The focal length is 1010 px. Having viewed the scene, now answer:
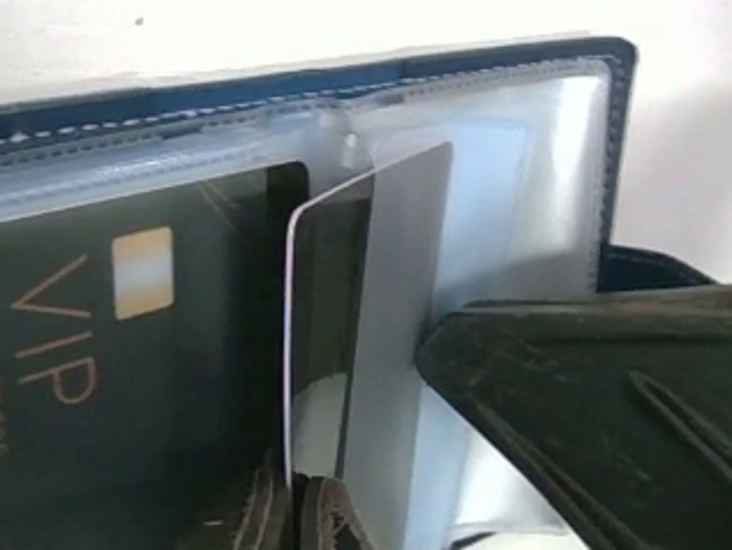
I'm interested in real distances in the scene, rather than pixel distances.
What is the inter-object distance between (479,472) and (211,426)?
78 mm

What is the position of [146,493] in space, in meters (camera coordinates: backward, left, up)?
(-0.138, 0.031, -0.031)

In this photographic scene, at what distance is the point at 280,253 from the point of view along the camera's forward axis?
142mm

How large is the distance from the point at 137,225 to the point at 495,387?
0.068 meters

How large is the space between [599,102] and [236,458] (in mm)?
96

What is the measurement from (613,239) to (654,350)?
6.5cm

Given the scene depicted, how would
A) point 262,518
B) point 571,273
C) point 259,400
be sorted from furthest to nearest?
point 571,273, point 259,400, point 262,518

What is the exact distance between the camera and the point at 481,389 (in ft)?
0.541

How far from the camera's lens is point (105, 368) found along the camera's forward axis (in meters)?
0.126

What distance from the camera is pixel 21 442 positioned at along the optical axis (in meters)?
0.121

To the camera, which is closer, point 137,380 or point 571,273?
point 137,380

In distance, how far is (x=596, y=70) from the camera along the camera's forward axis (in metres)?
0.189

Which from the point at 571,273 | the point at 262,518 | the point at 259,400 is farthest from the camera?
the point at 571,273

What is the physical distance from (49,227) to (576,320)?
8.1cm

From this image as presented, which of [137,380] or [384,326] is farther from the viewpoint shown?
[384,326]

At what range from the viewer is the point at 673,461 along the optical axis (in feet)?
0.505

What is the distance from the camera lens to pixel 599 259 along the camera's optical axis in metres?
0.205

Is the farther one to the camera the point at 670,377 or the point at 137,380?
the point at 670,377

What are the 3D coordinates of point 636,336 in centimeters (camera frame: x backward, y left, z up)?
(-15.3, -4.1, -1.0)

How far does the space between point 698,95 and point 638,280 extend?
4.2cm

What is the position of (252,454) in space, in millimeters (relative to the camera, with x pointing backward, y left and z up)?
(-150, 17, -27)

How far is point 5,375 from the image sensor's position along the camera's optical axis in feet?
0.383

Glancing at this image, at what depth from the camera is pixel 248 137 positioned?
0.134 metres
